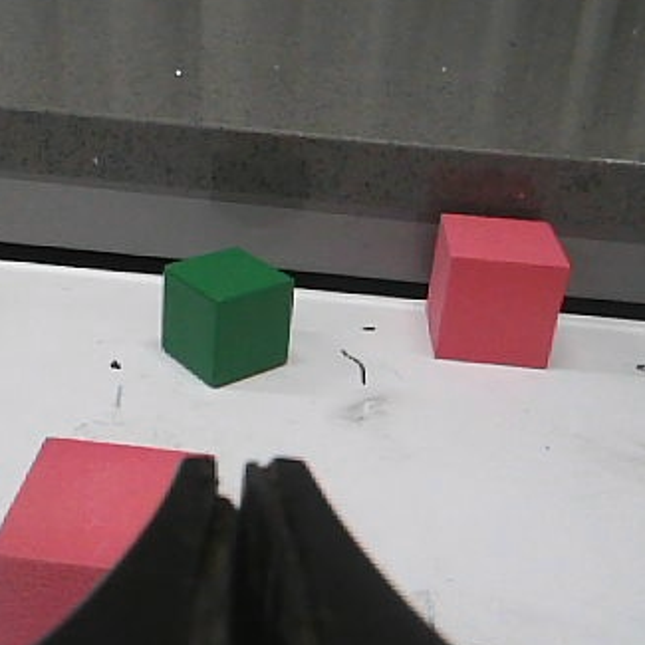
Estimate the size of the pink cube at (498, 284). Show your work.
Physical size ≈ 8.2 cm
Opposite edges: (491, 364), (505, 218)
Apparent size = √((505 − 491)² + (364 − 218)²) = 147 px
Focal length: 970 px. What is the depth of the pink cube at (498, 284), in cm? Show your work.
Depth = focal length × physical size ÷ apparent size = 970 × 8.2 ÷ 147 = 54.1 cm
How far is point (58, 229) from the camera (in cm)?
59.5
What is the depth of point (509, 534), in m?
0.397
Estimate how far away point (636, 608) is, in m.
0.365
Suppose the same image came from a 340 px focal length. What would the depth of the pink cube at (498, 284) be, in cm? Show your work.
Depth = focal length × physical size ÷ apparent size = 340 × 8.2 ÷ 147 = 19.0 cm
